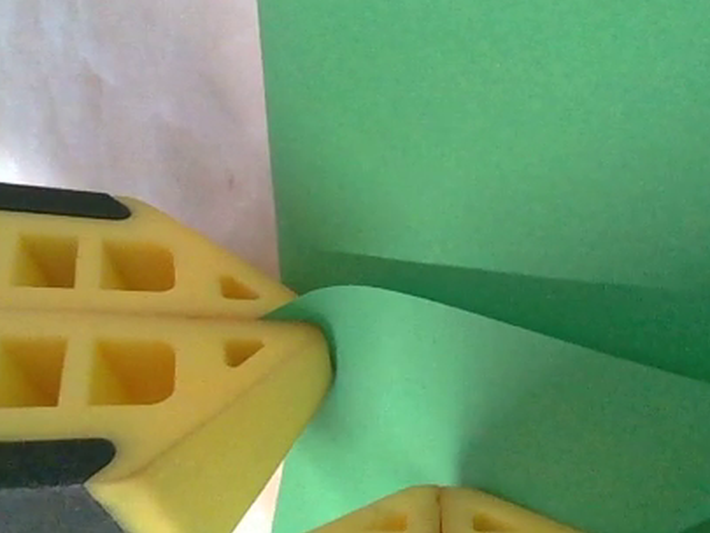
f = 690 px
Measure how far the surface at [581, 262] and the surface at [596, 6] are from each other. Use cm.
2.7 cm
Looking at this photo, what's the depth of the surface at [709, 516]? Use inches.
2.7 in
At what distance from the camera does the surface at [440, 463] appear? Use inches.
3.8 in
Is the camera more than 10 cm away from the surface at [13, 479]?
no
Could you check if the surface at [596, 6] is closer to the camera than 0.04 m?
no
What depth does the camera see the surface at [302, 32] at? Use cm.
10.3 cm
